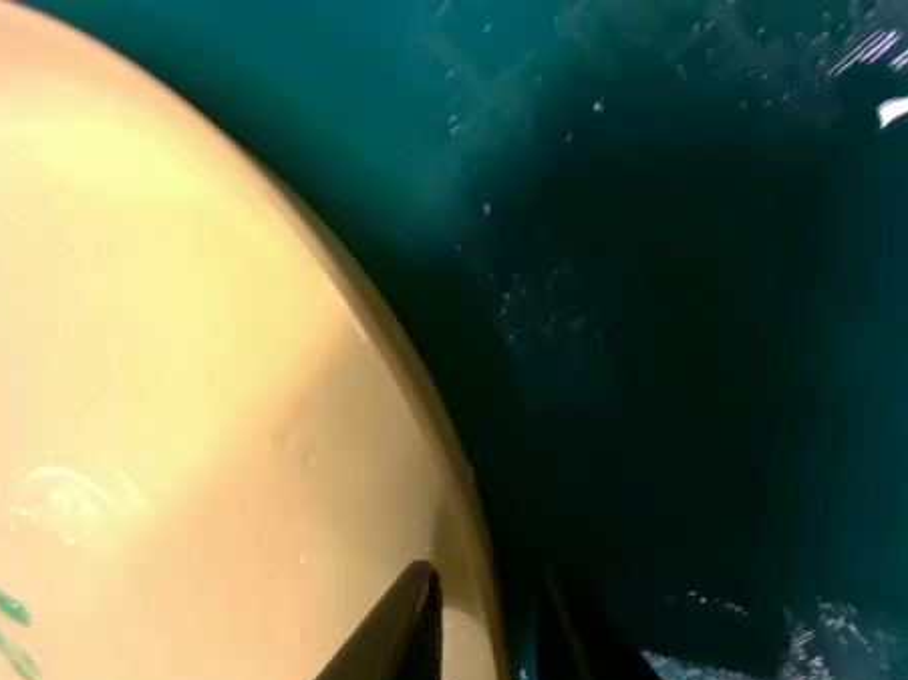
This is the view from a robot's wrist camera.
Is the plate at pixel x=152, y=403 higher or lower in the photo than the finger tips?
higher
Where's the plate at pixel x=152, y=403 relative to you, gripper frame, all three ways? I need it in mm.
54 millimeters to the left, 21 millimeters up, 20 millimeters forward
